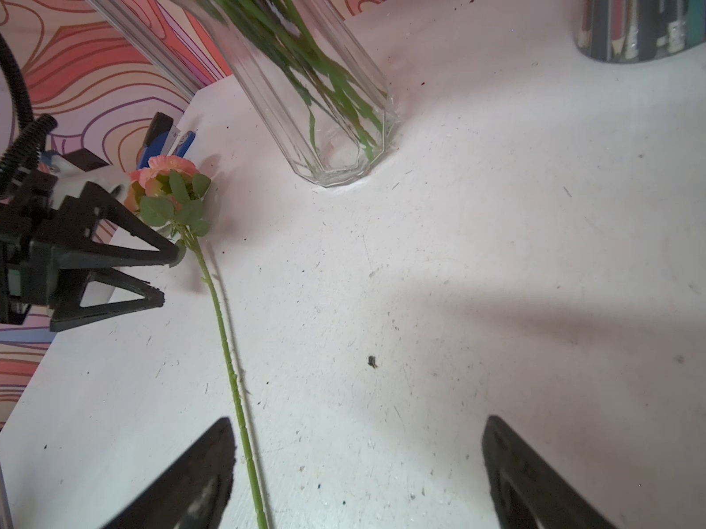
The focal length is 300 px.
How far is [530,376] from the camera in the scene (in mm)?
148

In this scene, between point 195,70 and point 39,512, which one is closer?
point 39,512

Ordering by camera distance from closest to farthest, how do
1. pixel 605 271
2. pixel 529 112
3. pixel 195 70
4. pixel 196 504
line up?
pixel 196 504 → pixel 605 271 → pixel 529 112 → pixel 195 70

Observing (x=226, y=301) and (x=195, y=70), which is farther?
(x=195, y=70)

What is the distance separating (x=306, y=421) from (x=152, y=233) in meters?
0.200

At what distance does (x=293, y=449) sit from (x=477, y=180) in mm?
216

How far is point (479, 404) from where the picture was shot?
0.155 m

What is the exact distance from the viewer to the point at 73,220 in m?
0.222

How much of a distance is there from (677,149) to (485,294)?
0.120 meters

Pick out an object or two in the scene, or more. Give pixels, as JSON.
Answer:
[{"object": "glass vases", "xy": [332, 115]}]

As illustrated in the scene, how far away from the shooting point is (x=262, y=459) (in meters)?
0.213

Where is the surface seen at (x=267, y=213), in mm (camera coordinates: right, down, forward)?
(-96, -54, 336)

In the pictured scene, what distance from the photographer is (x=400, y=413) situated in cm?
17.5

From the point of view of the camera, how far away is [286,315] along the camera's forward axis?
0.841ft

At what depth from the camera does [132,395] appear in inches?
13.15

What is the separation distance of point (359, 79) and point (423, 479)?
0.253 meters

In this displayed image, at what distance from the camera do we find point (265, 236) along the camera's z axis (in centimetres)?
32.0

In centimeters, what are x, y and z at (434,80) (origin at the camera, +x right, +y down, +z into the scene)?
(7.7, -16.2, 27.7)
